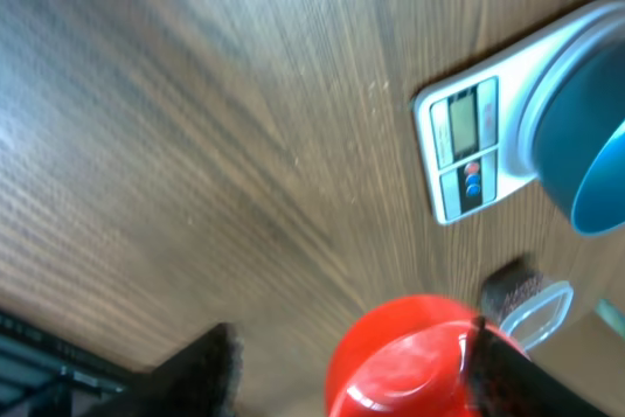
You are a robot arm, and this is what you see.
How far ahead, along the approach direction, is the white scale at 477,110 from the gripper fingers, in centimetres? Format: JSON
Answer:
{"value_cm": 21.8}
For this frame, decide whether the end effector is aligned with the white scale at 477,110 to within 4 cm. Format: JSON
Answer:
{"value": false}
